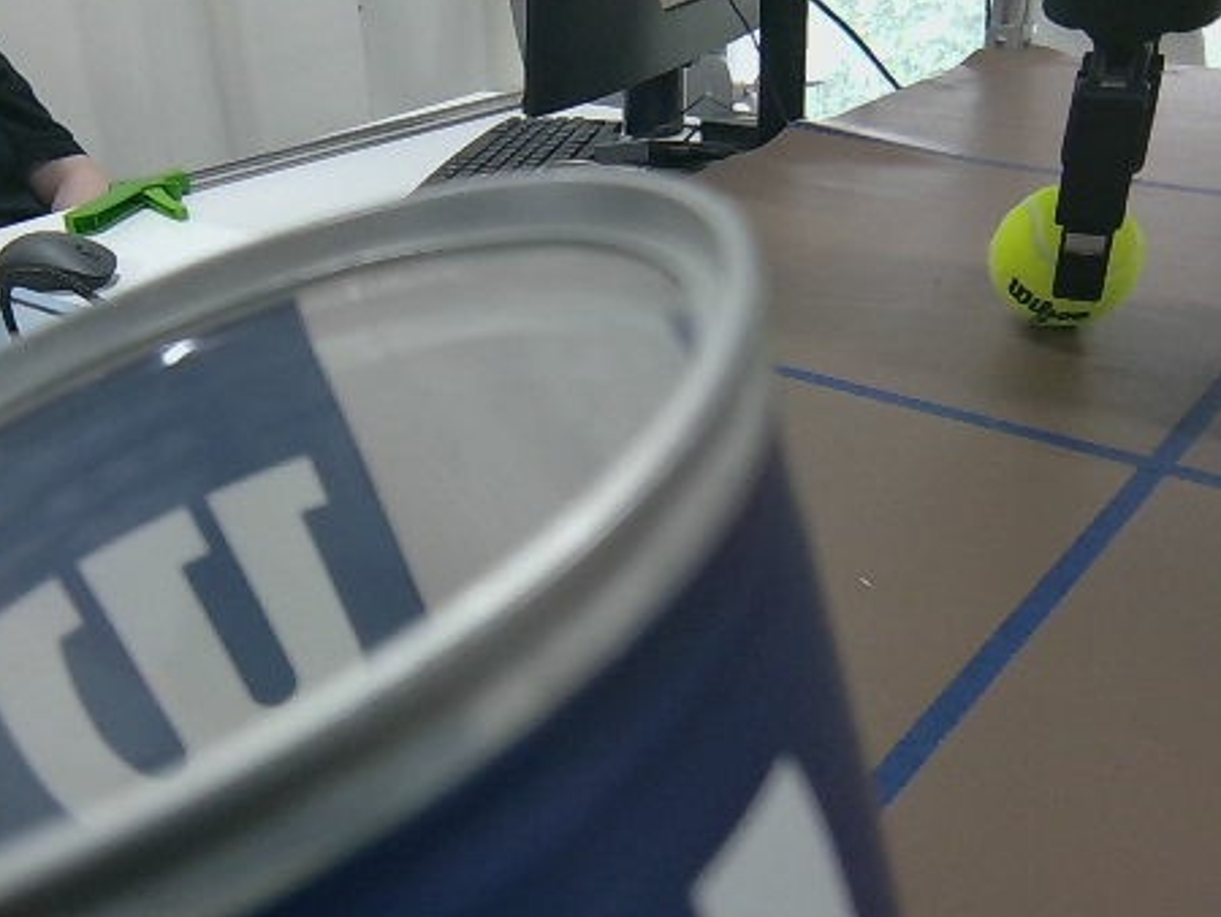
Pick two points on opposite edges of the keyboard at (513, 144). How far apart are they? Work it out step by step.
Physical size ≈ 17.4 cm
Opposite edges: (456, 152), (617, 131)
Size in the image = sqrt((617 - 456)^2 + (152 - 131)^2) = 162 px
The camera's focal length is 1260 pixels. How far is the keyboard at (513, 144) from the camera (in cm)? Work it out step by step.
Depth = focal length * physical size / size in the image = 1260 * 17.4 / 162 = 135.3 cm
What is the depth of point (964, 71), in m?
1.144
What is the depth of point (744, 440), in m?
0.145
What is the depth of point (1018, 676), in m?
0.391
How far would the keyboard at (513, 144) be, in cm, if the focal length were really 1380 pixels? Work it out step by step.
Depth = focal length * physical size / size in the image = 1380 * 17.4 / 162 = 148.2 cm
